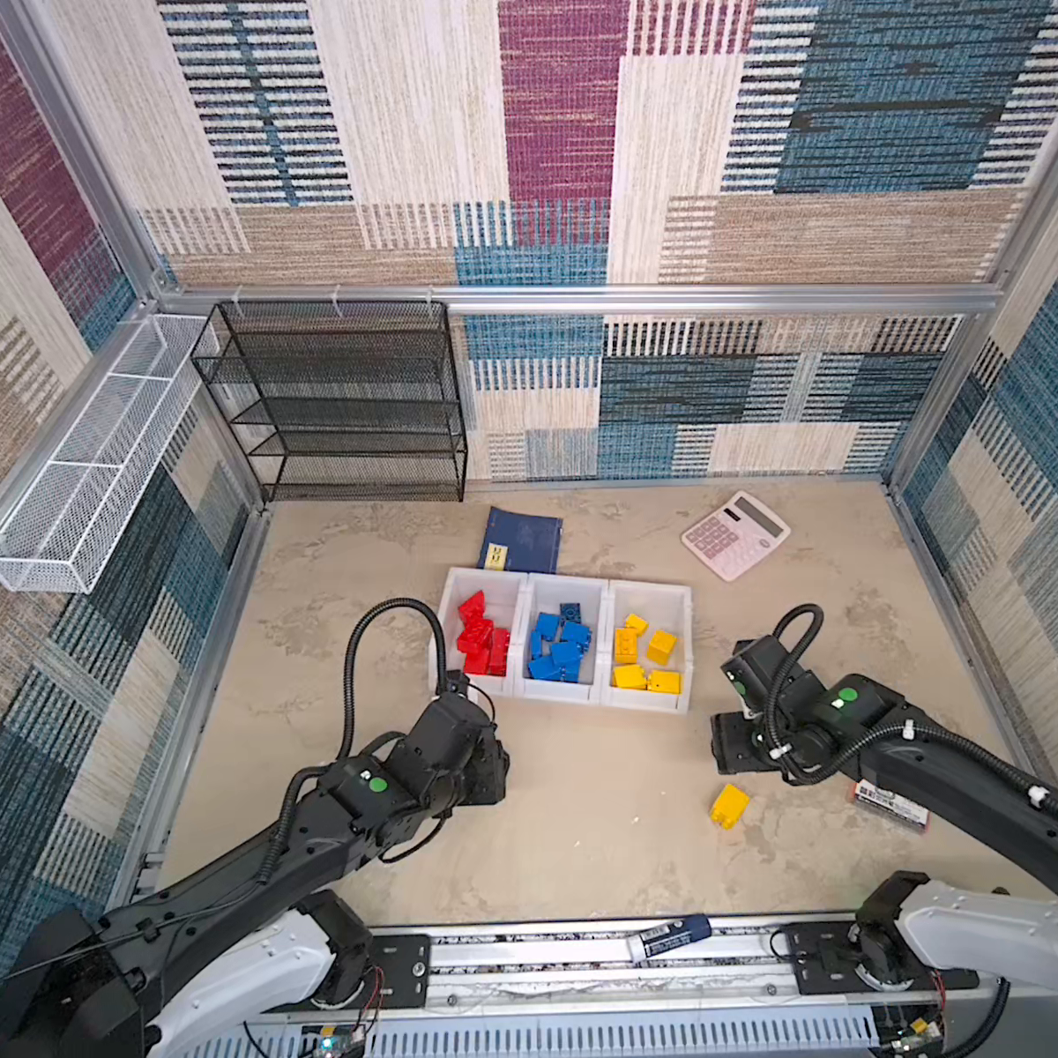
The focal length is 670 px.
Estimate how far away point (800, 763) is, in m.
0.608
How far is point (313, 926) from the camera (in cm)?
64.3
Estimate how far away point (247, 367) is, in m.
1.015
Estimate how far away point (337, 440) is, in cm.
118.3
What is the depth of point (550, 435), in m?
1.184
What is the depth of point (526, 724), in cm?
94.0
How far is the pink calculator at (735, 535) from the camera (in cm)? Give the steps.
Physical size: about 15.5 cm
Edge pixels: (701, 563), (769, 507)
Apparent size = sqrt((769 - 701)^2 + (563 - 507)^2) = 88 px
Distance from the camera = focal length * physical size / apparent size = 670 * 15.5 / 88 = 118.0 cm
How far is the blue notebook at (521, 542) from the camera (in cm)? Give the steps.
Physical size: about 13.0 cm
Edge pixels: (483, 535), (559, 549)
Apparent size = sqrt((559 - 483)^2 + (549 - 535)^2) = 77 px
Distance from the camera = focal length * physical size / apparent size = 670 * 13.0 / 77 = 113.1 cm
